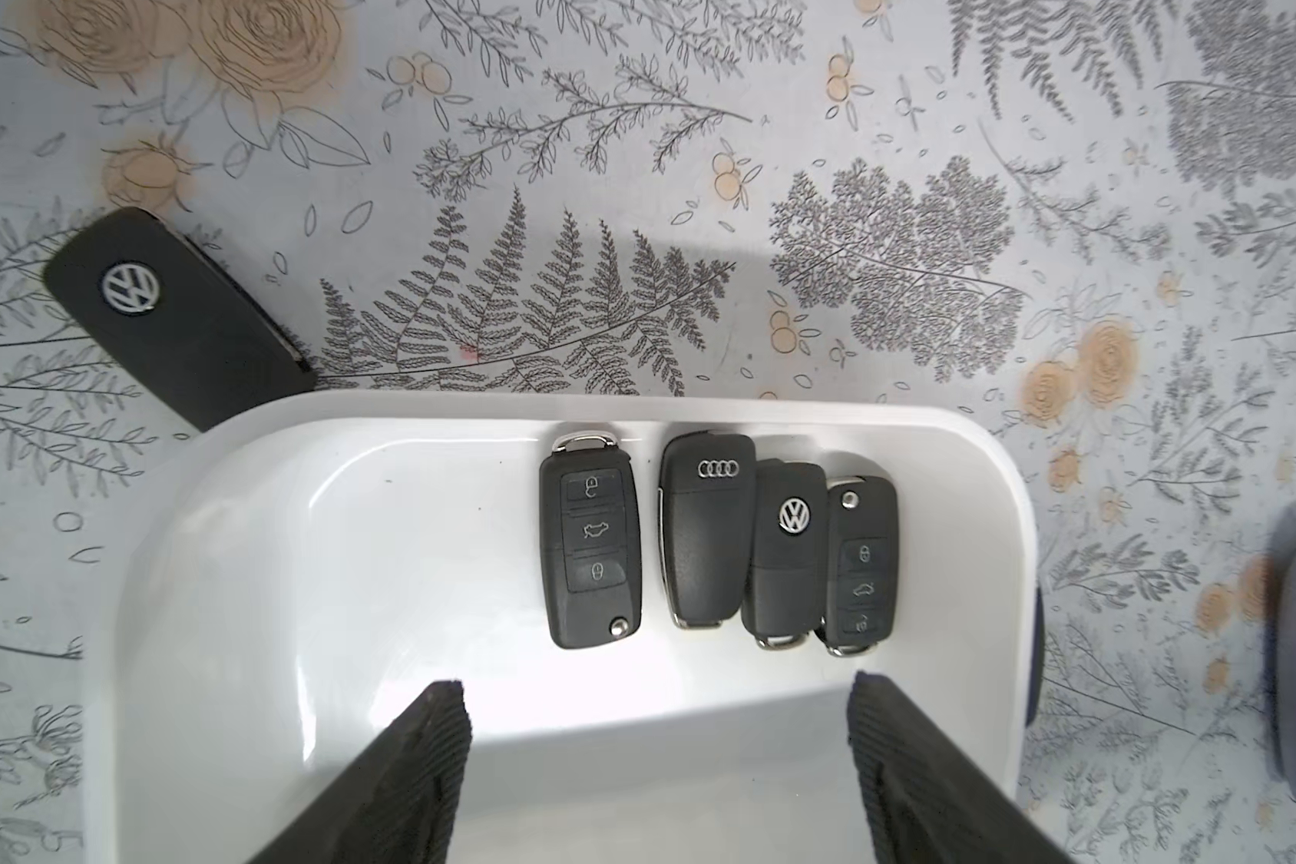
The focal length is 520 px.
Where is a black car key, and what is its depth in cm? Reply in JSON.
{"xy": [587, 488], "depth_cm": 17.2}
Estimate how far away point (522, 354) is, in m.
0.18
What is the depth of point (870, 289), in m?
0.22
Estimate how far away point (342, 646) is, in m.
0.17
